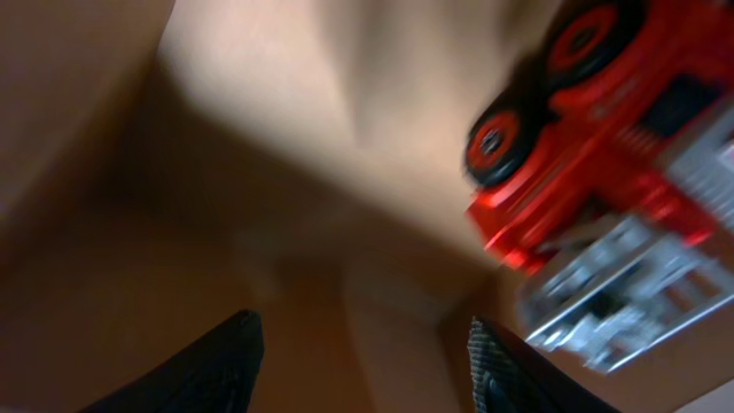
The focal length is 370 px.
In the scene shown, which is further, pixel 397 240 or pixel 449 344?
pixel 449 344

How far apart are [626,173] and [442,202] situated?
8.0cm

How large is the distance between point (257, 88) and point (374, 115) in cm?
4.6

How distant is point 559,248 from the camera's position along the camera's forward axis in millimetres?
114

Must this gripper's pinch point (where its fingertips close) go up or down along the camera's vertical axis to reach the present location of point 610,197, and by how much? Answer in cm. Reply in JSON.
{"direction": "up", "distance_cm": 3.7}

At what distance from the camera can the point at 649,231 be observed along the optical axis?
96mm

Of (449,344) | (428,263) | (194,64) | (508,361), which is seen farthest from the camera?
(449,344)

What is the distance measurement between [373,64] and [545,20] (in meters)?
0.063

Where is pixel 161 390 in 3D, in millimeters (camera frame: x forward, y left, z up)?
(60, 33, -30)

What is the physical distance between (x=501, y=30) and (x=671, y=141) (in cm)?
6.8

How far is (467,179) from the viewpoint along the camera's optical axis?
0.166m

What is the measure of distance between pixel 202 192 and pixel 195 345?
9.9cm

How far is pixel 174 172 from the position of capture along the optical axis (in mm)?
155

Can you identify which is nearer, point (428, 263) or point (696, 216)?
point (696, 216)

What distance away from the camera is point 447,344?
214mm

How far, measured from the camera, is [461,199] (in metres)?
0.172

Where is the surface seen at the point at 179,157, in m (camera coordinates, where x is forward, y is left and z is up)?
(0.152, 0.075, 0.019)

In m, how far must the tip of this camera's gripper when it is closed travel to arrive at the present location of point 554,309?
0.057

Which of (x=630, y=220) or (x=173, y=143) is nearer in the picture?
(x=630, y=220)

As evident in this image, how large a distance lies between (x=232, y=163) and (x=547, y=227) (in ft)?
0.399

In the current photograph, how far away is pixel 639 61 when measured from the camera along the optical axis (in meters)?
0.101

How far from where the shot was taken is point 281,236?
0.177 metres

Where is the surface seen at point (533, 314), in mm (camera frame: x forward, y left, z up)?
(110, -51, -33)

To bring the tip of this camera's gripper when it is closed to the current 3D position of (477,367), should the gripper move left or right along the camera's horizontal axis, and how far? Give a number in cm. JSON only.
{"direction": "right", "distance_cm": 2.8}

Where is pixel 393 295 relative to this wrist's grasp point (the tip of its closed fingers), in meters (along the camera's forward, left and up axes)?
(0.109, -0.017, -0.015)

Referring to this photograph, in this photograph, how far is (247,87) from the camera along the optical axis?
0.139 metres

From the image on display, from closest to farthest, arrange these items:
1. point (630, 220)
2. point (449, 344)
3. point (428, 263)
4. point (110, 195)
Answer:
point (630, 220) < point (110, 195) < point (428, 263) < point (449, 344)
